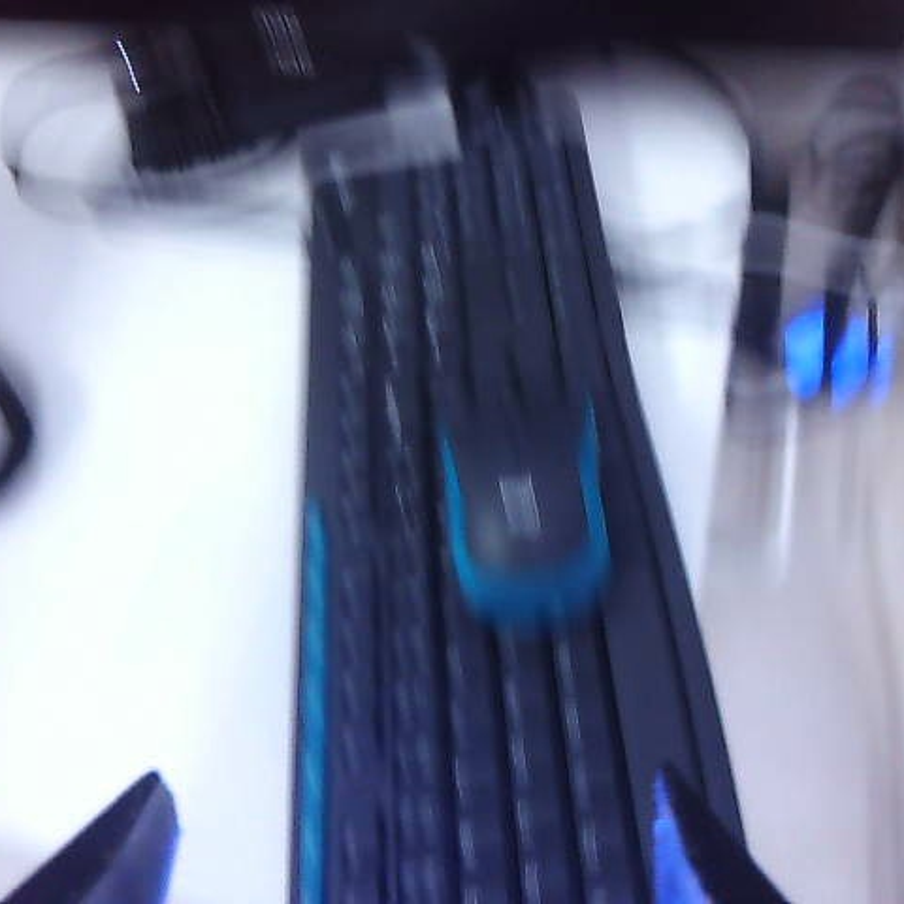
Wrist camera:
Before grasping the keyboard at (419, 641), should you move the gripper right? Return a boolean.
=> false
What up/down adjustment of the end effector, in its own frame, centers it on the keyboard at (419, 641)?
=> 14.0 cm down
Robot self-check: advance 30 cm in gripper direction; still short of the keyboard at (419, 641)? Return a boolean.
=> false
